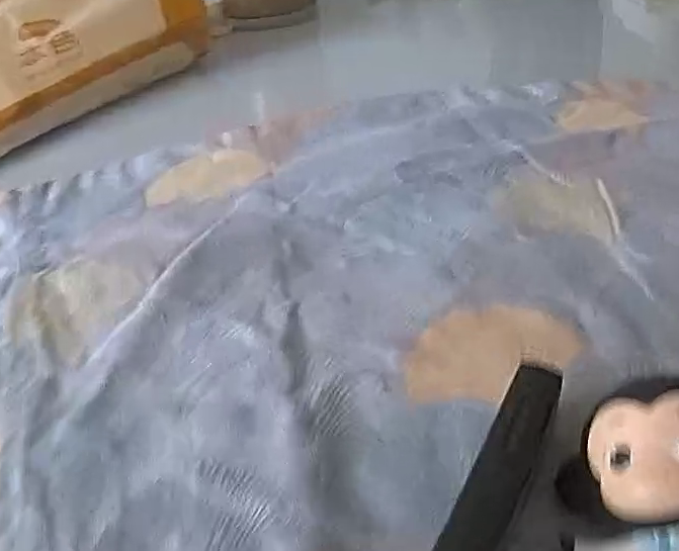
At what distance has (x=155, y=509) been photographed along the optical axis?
5.68 inches

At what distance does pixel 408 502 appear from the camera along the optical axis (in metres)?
0.143

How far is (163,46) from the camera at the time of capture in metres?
0.345

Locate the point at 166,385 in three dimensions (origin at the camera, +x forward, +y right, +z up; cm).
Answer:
(17.4, -5.0, -3.1)

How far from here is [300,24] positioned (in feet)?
1.383

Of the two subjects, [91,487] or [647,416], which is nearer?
[647,416]

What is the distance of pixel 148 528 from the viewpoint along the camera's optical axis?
0.140m

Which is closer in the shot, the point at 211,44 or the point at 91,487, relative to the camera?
the point at 91,487

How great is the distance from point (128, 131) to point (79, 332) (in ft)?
0.495

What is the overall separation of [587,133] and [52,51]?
0.918ft

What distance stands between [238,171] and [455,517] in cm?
18.3

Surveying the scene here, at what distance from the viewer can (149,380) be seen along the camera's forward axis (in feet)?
0.579

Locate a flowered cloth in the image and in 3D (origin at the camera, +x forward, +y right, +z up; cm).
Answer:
(156, 383), at (17.5, -5.4, -3.0)

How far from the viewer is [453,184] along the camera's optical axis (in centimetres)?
24.3

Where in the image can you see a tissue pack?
(43, 61)

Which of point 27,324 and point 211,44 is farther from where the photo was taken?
point 211,44

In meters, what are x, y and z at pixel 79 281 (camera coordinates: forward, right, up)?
(0.215, -0.095, 0.001)

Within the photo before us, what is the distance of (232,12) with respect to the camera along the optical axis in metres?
0.427

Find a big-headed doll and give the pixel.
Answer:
(657, 465)

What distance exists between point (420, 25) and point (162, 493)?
0.361m
